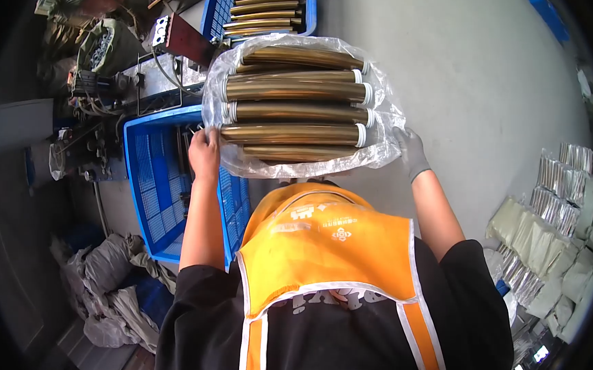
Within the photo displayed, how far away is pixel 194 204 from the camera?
39.8 centimetres

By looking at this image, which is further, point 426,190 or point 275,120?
point 275,120

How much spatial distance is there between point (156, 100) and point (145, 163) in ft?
1.27

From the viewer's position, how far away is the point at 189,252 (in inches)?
13.89

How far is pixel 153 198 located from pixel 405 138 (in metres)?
1.30

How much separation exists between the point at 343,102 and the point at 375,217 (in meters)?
0.34

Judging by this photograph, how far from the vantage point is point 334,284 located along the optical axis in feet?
0.54

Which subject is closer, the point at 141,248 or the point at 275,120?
the point at 275,120

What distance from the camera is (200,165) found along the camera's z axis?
1.359 ft

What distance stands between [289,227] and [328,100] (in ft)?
1.22

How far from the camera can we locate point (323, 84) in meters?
0.49

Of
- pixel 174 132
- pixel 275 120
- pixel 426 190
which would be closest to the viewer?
pixel 426 190

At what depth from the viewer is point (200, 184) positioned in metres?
0.41

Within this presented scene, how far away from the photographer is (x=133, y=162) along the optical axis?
88.4 cm

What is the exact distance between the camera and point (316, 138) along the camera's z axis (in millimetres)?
525

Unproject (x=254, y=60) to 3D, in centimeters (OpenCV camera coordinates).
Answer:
(-12.8, -37.8, 54.9)

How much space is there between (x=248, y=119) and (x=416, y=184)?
453 millimetres

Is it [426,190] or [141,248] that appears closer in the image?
[426,190]

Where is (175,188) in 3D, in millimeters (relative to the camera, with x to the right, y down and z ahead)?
(-856, 26, 1315)

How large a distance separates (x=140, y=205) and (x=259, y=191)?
770 millimetres

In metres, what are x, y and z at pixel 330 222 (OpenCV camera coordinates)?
(0.051, 0.056, 0.305)

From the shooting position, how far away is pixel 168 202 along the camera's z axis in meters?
1.25

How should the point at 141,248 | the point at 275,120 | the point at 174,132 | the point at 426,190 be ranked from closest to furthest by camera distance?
the point at 426,190 < the point at 275,120 < the point at 174,132 < the point at 141,248
